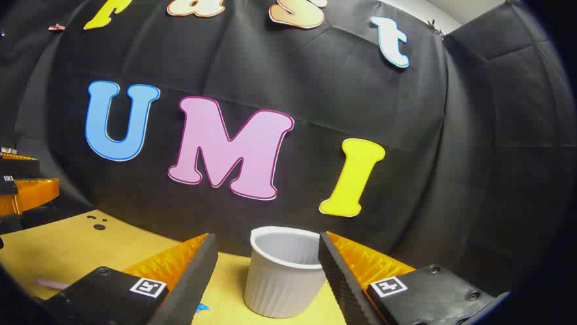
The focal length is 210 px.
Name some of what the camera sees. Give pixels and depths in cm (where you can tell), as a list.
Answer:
- desktop (98, 251)
- bin (283, 281): 34.9 cm
- blue scrap (202, 307)

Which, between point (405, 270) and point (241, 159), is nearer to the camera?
point (405, 270)

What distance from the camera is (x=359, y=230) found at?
2.440ft

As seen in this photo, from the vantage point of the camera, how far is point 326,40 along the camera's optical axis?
1.981 feet

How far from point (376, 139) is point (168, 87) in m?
0.741

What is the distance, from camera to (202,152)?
606 mm

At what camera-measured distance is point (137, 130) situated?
1.860 feet

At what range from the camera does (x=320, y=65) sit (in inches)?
24.17

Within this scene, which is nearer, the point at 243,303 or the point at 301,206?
the point at 243,303

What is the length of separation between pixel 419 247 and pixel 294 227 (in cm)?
59.0

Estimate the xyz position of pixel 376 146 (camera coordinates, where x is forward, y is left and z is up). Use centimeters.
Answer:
(68.2, -31.0, 5.9)

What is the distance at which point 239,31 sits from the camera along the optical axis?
0.553 meters

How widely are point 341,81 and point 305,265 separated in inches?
24.10

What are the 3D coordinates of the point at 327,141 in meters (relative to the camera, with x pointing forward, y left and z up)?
(0.659, -0.125, 0.077)

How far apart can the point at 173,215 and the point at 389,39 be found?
1.148 meters

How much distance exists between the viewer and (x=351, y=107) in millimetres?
654

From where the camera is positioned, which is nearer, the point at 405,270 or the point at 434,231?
the point at 405,270

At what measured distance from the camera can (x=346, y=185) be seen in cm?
68.7
